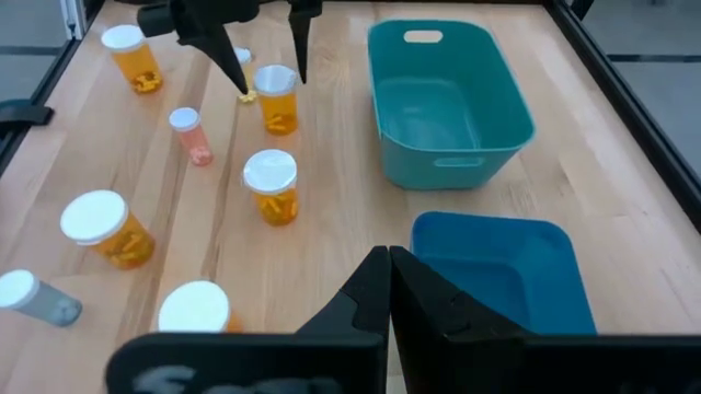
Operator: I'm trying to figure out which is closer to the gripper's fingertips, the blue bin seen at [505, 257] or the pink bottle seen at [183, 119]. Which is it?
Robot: the blue bin
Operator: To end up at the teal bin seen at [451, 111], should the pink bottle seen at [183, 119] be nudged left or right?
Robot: right
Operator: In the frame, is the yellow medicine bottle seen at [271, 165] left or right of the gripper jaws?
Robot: left
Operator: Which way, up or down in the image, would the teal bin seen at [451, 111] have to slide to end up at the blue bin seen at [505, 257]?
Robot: down
